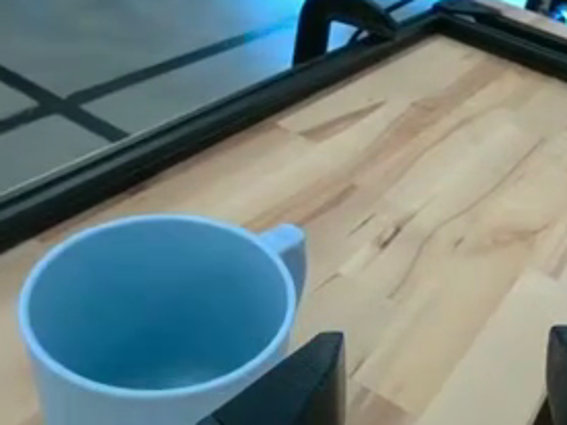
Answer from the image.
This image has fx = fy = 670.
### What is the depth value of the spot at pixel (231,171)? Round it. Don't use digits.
Forty-five centimetres.

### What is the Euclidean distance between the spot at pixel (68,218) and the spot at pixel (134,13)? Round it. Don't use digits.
Two hundred fifty-six centimetres.

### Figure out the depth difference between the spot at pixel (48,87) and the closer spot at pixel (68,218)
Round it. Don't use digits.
One hundred eighty-three centimetres.

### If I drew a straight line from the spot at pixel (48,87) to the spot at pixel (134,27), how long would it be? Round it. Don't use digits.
Fifty-seven centimetres.

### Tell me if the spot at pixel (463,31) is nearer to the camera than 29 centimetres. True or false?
False.

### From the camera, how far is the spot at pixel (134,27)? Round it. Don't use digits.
Two hundred sixty-eight centimetres.

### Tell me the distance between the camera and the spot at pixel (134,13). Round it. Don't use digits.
Two hundred seventy-nine centimetres.

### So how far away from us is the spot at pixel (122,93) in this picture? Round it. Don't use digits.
Two hundred twenty-five centimetres.

